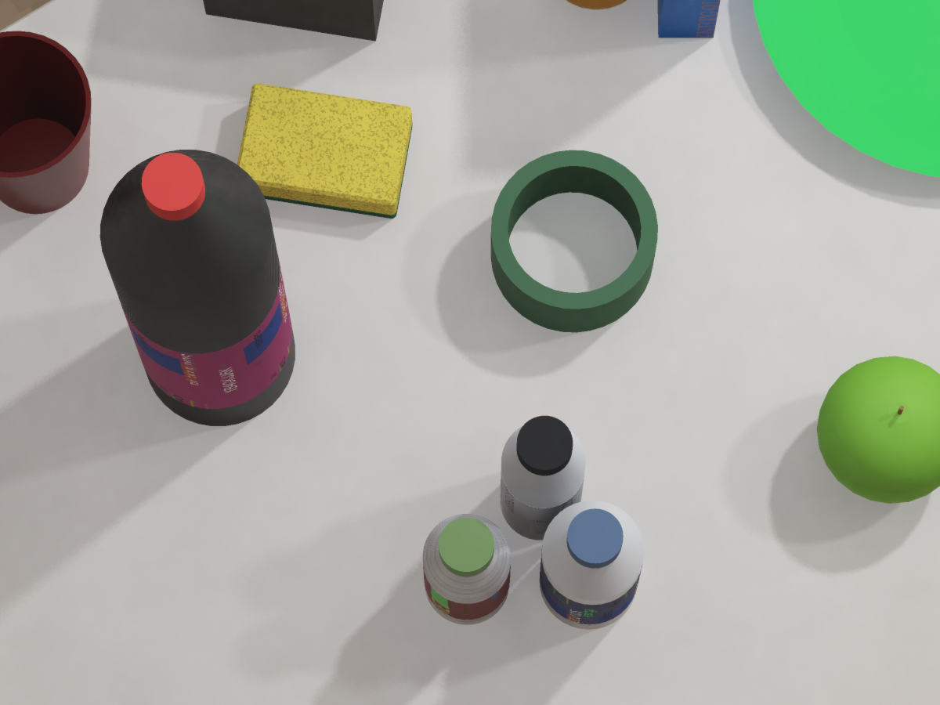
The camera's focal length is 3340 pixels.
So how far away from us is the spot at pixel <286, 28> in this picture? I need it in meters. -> 1.99 meters
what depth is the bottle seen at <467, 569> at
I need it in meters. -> 1.80 meters
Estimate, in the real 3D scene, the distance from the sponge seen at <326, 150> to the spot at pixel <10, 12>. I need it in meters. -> 1.11 meters
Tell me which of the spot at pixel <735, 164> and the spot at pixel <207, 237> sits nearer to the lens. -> the spot at pixel <207, 237>
